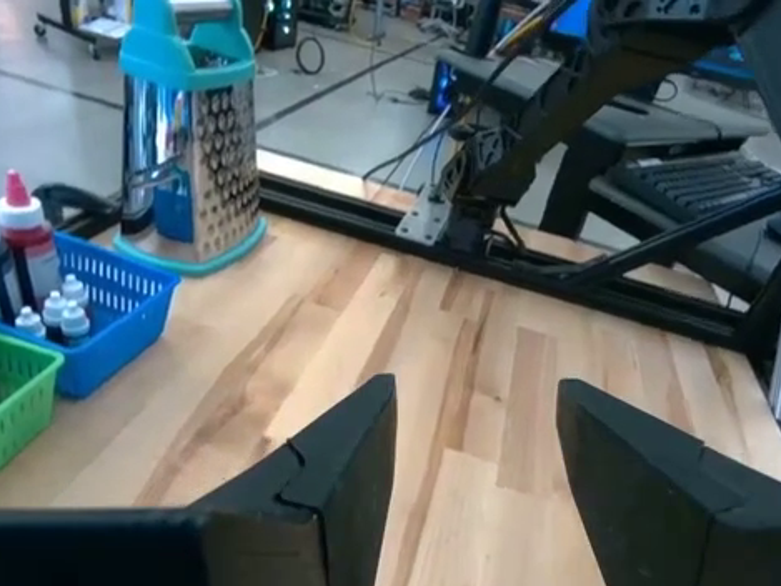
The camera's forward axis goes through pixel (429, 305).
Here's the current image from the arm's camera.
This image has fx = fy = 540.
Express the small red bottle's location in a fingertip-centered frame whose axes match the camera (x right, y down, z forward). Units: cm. (-31.2, -7.3, 29.1)
